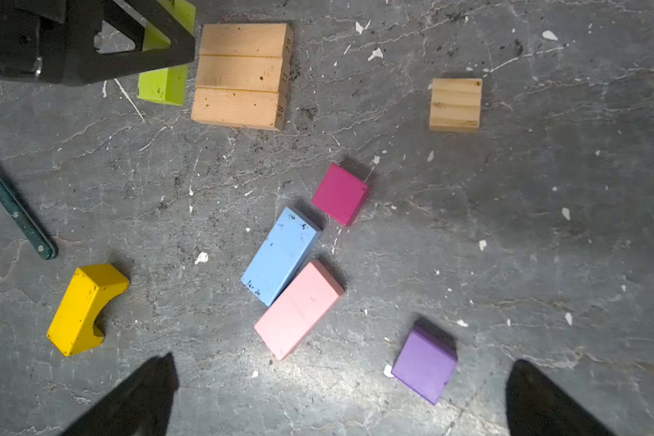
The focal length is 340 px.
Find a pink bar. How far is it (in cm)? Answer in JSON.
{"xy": [298, 309], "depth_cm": 22.6}
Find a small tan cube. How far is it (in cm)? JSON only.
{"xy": [455, 103], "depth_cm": 21.4}
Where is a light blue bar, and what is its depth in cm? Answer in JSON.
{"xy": [281, 255], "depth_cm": 23.4}
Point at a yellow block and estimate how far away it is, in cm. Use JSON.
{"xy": [84, 309], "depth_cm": 25.9}
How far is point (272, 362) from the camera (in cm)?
24.3
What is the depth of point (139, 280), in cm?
28.3
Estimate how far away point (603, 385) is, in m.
0.19
